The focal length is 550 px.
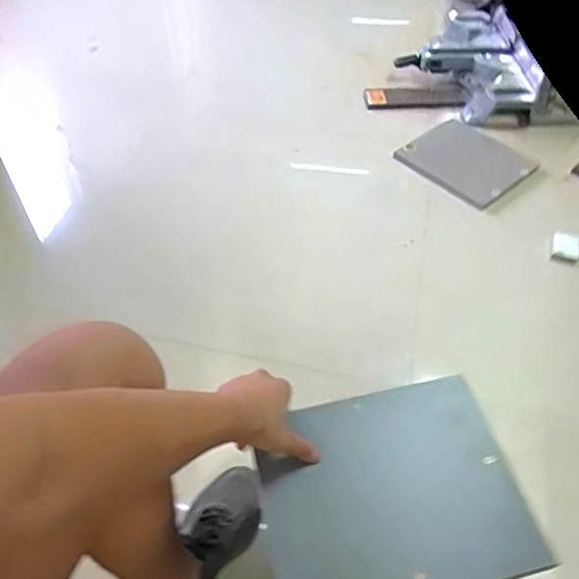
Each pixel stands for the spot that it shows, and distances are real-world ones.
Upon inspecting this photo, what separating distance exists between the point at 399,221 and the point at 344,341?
0.371 m

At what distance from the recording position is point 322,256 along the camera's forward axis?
49.06 inches

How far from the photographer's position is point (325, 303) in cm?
118.2

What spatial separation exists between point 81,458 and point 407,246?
1.078 m

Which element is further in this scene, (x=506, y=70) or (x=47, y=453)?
(x=506, y=70)

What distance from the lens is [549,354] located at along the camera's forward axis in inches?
44.00

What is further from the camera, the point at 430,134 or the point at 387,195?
the point at 430,134

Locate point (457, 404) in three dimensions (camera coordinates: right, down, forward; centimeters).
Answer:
(20.0, 13.7, 65.3)

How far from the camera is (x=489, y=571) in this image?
0.580m

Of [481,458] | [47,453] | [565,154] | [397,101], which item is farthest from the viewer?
[397,101]

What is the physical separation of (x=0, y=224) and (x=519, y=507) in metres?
1.500

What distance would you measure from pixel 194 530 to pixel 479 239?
36.12 inches

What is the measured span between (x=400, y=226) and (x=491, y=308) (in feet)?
0.955

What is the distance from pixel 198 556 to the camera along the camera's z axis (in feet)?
2.441

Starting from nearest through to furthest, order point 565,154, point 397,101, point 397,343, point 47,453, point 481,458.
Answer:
point 47,453, point 481,458, point 397,343, point 565,154, point 397,101

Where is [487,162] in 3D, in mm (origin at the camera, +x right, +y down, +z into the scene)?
(521, -335, 1452)

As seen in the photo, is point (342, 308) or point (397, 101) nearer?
point (342, 308)

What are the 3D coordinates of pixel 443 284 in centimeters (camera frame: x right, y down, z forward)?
(34.4, -1.2, 123.2)

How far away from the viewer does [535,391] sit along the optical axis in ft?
3.457

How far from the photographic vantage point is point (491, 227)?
133.9cm

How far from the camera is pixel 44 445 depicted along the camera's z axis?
0.953 ft

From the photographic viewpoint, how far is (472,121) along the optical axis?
1.627 m

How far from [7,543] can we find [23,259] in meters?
1.570
